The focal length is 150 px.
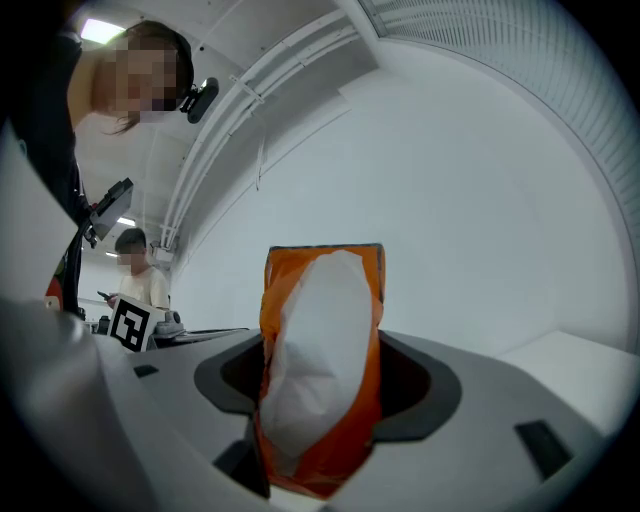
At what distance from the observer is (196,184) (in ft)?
5.815

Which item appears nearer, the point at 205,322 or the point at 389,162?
the point at 389,162

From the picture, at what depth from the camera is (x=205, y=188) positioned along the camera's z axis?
278.8 centimetres

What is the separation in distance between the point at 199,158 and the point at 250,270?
1789 millimetres

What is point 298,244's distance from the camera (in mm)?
832

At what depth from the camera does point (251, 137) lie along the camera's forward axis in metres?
1.897

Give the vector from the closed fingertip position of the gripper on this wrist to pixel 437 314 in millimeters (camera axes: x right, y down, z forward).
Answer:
(395, 145, 313)

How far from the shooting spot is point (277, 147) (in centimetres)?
130.1

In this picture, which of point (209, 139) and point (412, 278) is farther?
point (209, 139)

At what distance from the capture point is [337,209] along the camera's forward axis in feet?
2.407

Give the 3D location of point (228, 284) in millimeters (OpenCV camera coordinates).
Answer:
(-865, 262, 1243)

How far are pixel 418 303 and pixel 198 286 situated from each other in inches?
101.92

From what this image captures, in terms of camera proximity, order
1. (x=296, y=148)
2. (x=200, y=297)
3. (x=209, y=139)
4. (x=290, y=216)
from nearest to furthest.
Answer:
(x=290, y=216)
(x=296, y=148)
(x=209, y=139)
(x=200, y=297)

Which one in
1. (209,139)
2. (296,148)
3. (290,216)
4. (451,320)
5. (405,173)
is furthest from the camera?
(209,139)

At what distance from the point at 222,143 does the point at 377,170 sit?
185.9 centimetres

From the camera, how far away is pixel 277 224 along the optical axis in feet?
3.213

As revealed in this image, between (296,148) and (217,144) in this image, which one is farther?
(217,144)

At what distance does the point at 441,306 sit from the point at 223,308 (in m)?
1.605

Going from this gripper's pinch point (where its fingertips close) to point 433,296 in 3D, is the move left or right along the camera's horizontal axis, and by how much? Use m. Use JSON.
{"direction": "right", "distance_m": 0.386}

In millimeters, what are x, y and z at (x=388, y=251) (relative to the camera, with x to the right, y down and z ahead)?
(256, -17, 559)

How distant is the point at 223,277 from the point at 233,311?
408 millimetres

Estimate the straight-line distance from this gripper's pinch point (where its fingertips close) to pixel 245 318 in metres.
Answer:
1.135

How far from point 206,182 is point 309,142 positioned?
2.903 metres

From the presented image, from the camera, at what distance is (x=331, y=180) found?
0.796 m

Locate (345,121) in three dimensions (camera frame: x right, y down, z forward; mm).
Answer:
(159, -943, 844)

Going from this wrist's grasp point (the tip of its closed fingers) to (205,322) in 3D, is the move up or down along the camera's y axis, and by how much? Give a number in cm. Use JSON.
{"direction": "down", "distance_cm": 76.6}

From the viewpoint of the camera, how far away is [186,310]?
2.193 meters
